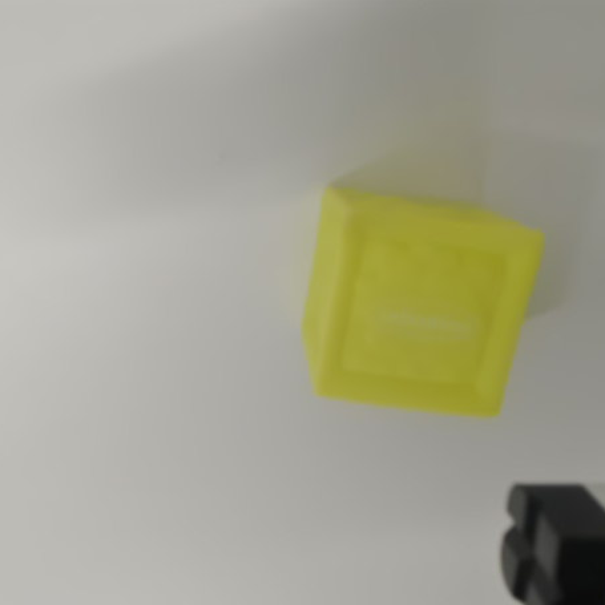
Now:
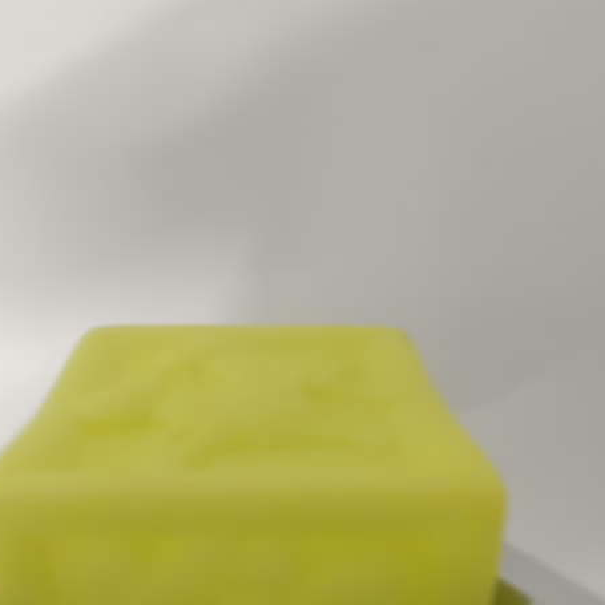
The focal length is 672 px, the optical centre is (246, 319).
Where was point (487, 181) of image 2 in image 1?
[568, 152]
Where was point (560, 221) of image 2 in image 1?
out of view
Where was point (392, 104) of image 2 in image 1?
[518, 92]
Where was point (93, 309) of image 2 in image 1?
[295, 202]
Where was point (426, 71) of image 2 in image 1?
[543, 74]
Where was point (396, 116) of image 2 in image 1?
[519, 101]
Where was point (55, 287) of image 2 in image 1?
[273, 184]
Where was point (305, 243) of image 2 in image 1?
[444, 177]
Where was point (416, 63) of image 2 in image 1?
[538, 68]
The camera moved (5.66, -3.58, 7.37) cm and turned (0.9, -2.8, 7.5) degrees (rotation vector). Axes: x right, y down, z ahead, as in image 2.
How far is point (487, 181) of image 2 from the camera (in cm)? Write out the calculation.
Match in image 1: (568, 152)
Lens distortion: small
Without the rotation = (568, 152) rotated by (-0.9, 2.8, -7.5) degrees = (583, 116)
Parallax in x = 583 - 487 = 96 px
Pixels from centre = 583 - 246 = 337 px
Depth = (focal length · move right - pixels from centre · move ahead) / parallax = (672 · 5.66 - 337 · 7.37) / 96 = (3803.52 - 2483.69) / 96 = 1319.83 / 96 = 13.7 cm
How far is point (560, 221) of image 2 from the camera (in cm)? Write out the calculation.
Match in image 1: out of view, so can't triangulate
Depth by eye ≈ 14.5 cm
